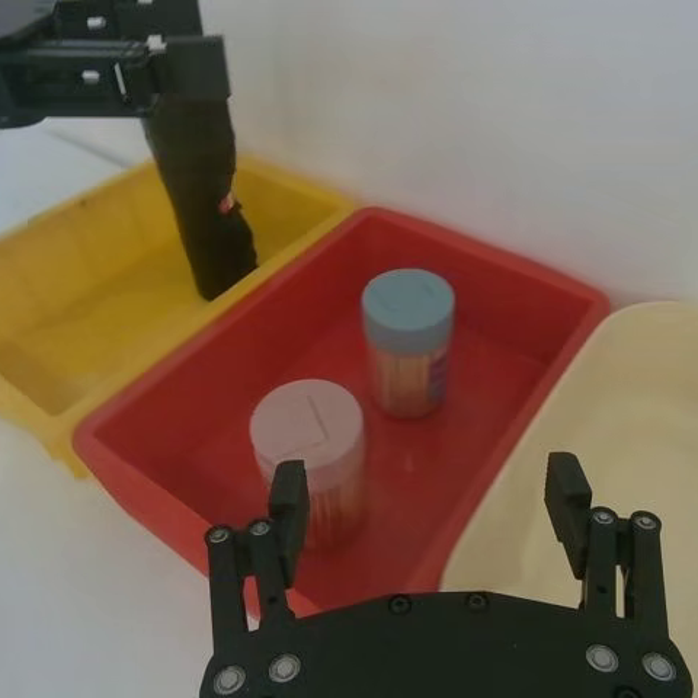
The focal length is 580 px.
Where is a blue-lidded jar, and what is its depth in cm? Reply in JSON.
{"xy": [407, 304], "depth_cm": 30.6}
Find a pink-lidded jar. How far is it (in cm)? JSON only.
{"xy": [307, 420], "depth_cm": 25.3}
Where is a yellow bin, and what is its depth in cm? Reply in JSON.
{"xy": [61, 309], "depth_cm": 42.2}
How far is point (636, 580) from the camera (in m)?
0.132
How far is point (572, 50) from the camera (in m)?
0.282
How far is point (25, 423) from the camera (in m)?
0.270
